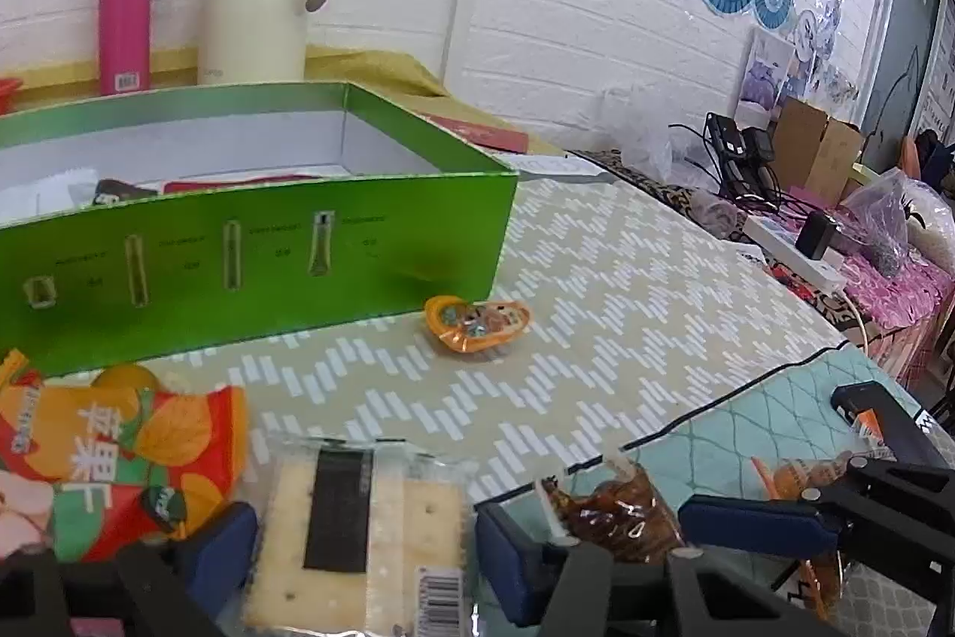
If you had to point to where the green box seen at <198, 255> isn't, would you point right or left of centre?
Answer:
Right
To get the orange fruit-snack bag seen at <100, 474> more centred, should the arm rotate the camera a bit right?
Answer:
No
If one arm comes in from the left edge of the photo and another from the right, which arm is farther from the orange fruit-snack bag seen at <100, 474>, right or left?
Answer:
Right
